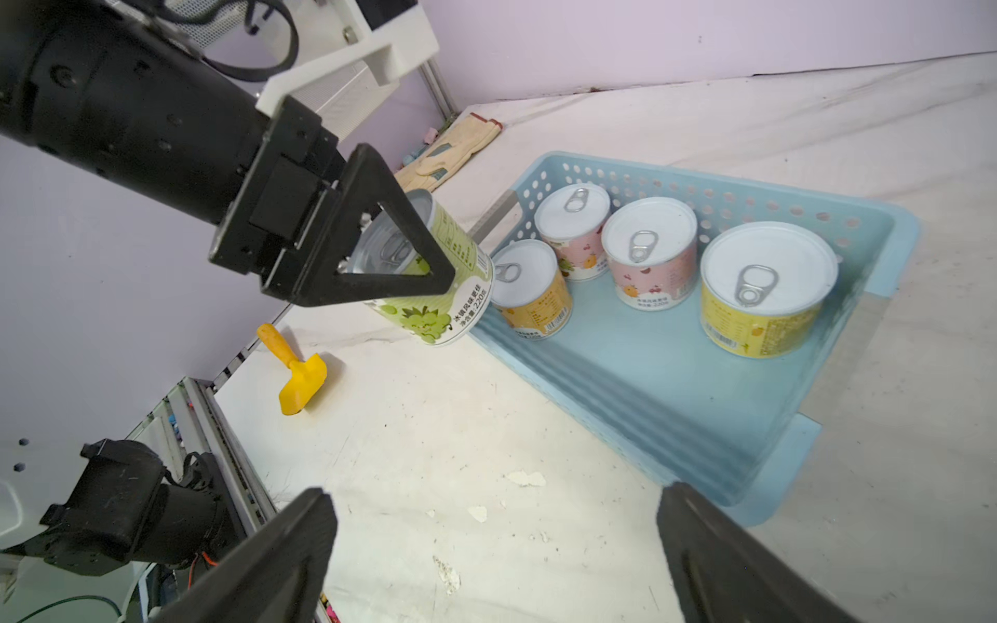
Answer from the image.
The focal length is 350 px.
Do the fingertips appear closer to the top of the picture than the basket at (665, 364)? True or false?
False.
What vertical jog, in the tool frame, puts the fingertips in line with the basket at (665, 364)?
Move the gripper 86mm down.
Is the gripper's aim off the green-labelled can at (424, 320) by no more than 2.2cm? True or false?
False
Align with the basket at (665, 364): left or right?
right
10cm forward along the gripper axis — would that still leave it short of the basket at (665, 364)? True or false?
True
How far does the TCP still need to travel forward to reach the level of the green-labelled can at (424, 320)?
122mm ahead.
